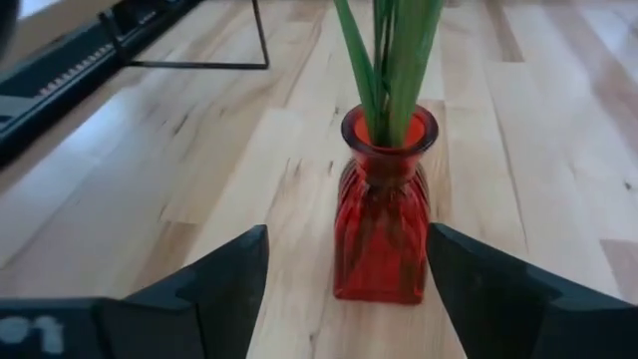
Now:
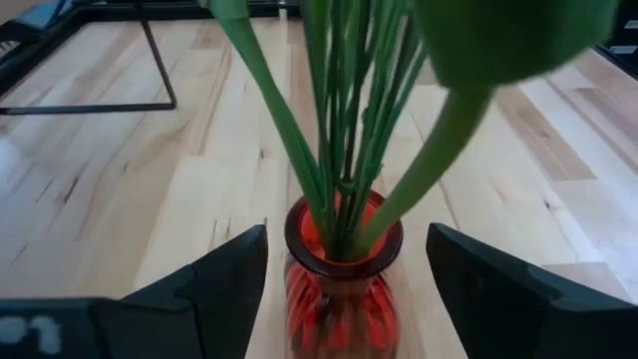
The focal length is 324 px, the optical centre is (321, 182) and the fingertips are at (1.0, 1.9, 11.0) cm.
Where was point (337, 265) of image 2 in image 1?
[379, 148]
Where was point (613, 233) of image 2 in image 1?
out of view
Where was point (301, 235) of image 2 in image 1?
[355, 134]
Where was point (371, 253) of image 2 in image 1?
[407, 143]
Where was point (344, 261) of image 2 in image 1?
[385, 146]
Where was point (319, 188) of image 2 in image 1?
[372, 93]
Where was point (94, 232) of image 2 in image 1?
[194, 157]
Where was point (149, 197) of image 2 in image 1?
[237, 137]
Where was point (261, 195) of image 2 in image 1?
[332, 143]
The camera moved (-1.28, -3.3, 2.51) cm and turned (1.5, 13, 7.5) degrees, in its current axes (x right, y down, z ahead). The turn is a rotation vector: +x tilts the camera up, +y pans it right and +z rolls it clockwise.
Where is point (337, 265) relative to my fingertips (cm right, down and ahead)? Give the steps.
Match in image 1: (379, 148)
Lens distortion: small
Corrected for the turn = (379, 148) rotated by (-1.5, -13, -7.5) degrees = (301, 155)
Shift in y = 155 − 265 = -110 px
Pixels from centre = 155 − 182 = -27 px
Depth = (focal length × move down − pixels from centre × move ahead) ÷ shift = (324 × (-3.3) − (-27) × 2.51) ÷ (-110) = (-1069.2 − (-67.77)) ÷ (-110) = -1001.43 ÷ (-110) = 9.1 cm
Right of the camera = (x − centre x) × depth ÷ focal length = (337 − 321) × 9.1 ÷ 324 = 0.4 cm
Down from the camera = (y − centre y) × depth ÷ focal length = (265 − 182) × 9.1 ÷ 324 = 2.3 cm
Offset = (right, down, depth) − fingertips = (0.4, 2.3, 9.1) − (1.0, 1.9, 11.0) = (-0.6, 0.4, -1.9) cm
Between the fingers? yes
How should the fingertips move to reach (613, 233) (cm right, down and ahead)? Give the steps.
Match in image 1: out of view, so can't triangulate
Depth ≈ 22.9 cm
Right of the camera ≈ 21.0 cm
Down from the camera ≈ 3.7 cm
Offset = (right, down, depth) − fingertips = (21.0, 3.7, 22.9) − (1.0, 1.9, 11.0) = (20.0, 1.8, 11.9) cm
Between the fingers? no
